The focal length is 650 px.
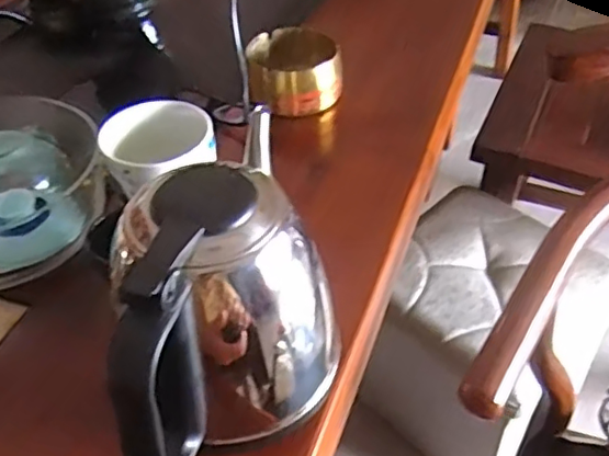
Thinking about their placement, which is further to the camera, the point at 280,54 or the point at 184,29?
the point at 184,29

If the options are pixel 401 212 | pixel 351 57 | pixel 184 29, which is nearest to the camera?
pixel 401 212

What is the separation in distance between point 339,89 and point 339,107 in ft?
0.063

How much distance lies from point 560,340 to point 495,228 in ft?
0.790

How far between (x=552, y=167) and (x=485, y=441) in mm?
478

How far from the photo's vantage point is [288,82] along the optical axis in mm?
644

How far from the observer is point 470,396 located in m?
0.435

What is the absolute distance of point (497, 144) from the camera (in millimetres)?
1128

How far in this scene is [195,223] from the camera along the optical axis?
1.023ft

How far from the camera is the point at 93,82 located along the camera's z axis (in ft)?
2.770

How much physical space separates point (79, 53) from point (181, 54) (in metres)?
0.180

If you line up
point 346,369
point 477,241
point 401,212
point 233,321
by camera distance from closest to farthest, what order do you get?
point 233,321 < point 346,369 < point 401,212 < point 477,241

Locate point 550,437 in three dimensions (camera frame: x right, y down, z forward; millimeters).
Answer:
(251, 214, 661)

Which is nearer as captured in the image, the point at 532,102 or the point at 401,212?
the point at 401,212

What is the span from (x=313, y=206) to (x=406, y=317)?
17.37 inches

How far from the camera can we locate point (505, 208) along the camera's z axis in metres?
1.095

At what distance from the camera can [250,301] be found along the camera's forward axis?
0.351 metres

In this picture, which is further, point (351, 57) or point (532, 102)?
point (532, 102)

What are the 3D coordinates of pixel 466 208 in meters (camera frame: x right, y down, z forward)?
(0.273, -0.032, 1.092)

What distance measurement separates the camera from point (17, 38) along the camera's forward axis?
2.708 feet

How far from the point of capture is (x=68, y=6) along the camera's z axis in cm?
77.7

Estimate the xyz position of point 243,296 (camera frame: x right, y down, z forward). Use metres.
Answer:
(-0.033, 0.037, 0.347)

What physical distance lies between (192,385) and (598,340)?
0.961m
